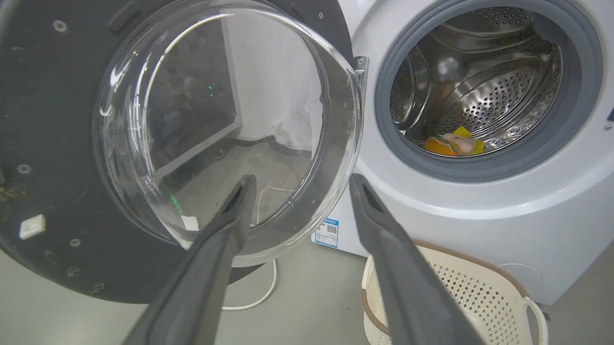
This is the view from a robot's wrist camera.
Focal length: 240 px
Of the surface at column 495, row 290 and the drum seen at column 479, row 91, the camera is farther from the drum seen at column 479, row 91.
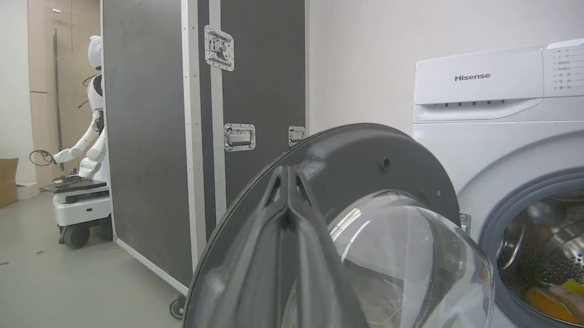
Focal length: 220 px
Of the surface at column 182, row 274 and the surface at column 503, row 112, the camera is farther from the surface at column 182, row 274.
